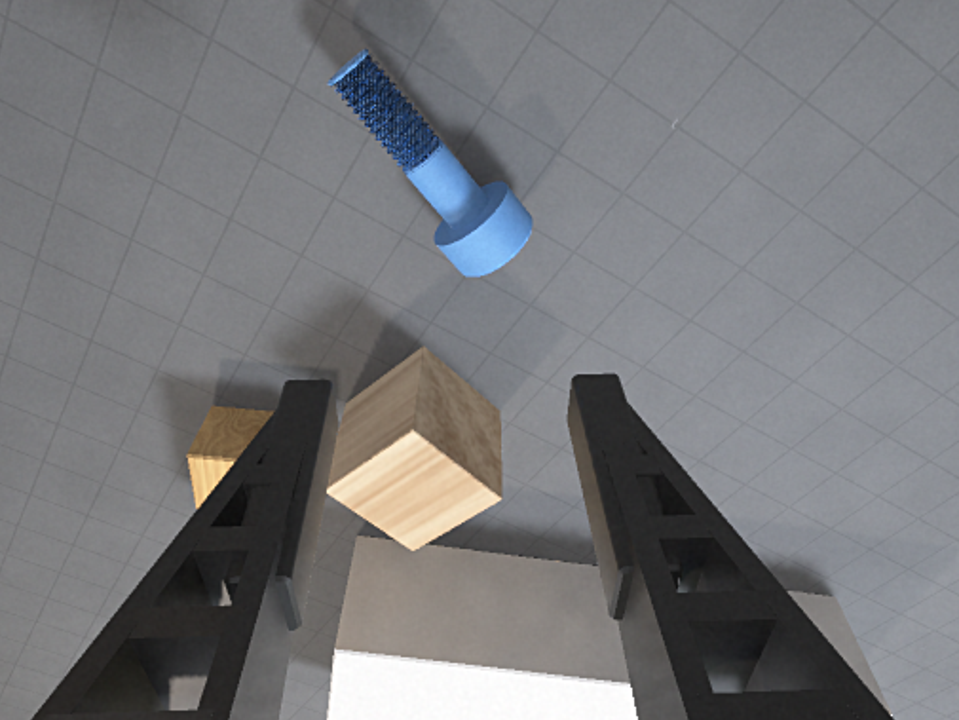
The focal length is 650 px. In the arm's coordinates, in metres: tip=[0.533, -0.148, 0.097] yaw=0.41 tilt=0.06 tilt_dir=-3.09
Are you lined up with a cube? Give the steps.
Cube: pixel (418, 453)
Going straight down, the gripper lands at: (462, 260)
Error right in the image ≈ -0.011 m
Error up in the image ≈ -0.050 m
Image right, in the arm's axes = (cos(yaw), sin(yaw)) = (cos(0.41), sin(0.41)) = (0.917, 0.399)
Image up, in the arm's axes = (-sin(yaw), cos(yaw)) = (-0.399, 0.917)
Move = error right · image right + error up · image up = -0.011 · (0.917, 0.399) + (-0.050) · (-0.399, 0.917) = (0.010, -0.050) m
New position = tip + move = (0.533, -0.148) + (0.010, -0.050) = (0.543, -0.198) m
Distance to move = √(0.010² + (-0.050)²) = 0.051 m
Lined up (within 0.02 m)? 0.051 ≥ 0.02, so no
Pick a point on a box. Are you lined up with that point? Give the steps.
Box: pixel (494, 644)
Going straight down, the gripper lands at: (462, 260)
Error right in the image ≈ 0.011 m
Error up in the image ≈ -0.139 m
Image right, in the arm's axes = (cos(yaw), sin(yaw)) = (cos(0.41), sin(0.41)) = (0.917, 0.399)
Image up, in the arm's axes = (-sin(yaw), cos(yaw)) = (-0.399, 0.917)
Move = error right · image right + error up · image up = 0.011 · (0.917, 0.399) + (-0.139) · (-0.399, 0.917) = (0.066, -0.123) m
New position = tip + move = (0.533, -0.148) + (0.066, -0.123) = (0.599, -0.271) m
Distance to move = √(0.066² + (-0.123)²) = 0.140 m
Lined up (within 0.02 m)? 0.140 ≥ 0.02, so no
